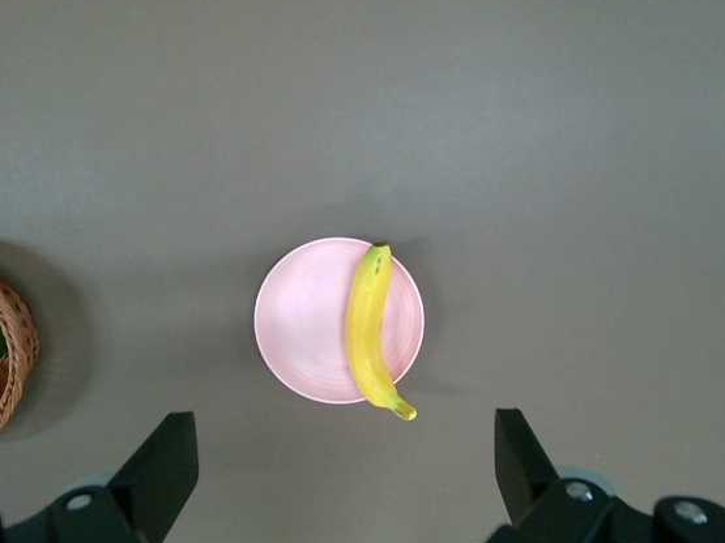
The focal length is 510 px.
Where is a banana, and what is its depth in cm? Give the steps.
Pixel: (369, 293)
Edges: (362, 259), (385, 407)
Apparent size = √((385 − 362)² + (407 − 259)²) = 150 px
Actual size ≈ 16.9 cm
Depth = focal length × actual size / apparent size = 510 × 16.9 / 150 = 57.5 cm
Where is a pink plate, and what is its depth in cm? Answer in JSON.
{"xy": [302, 299], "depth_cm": 59.9}
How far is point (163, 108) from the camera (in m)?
0.586
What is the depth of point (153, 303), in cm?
60.5
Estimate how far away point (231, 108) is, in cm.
58.6
